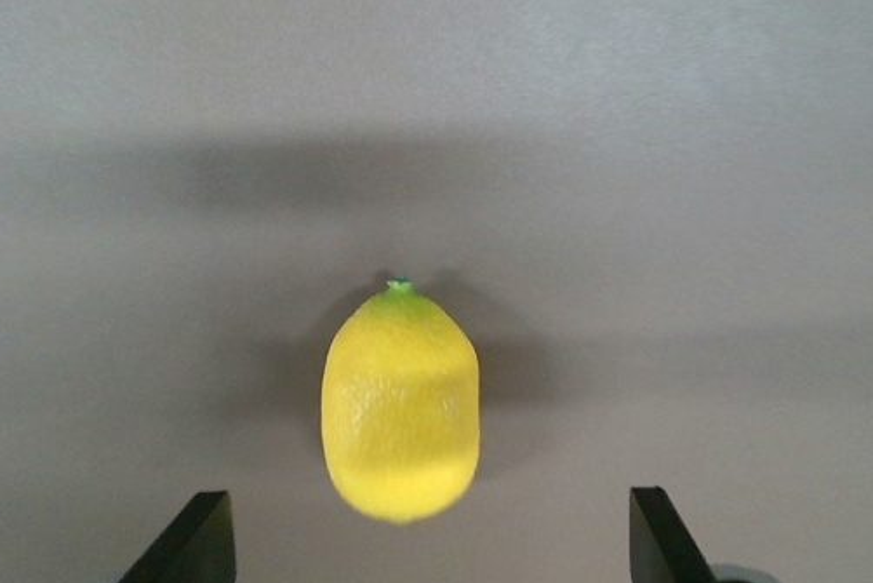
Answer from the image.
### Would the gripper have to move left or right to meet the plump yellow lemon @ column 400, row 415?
left

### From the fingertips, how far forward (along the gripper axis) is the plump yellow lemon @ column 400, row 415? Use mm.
approx. 61 millimetres

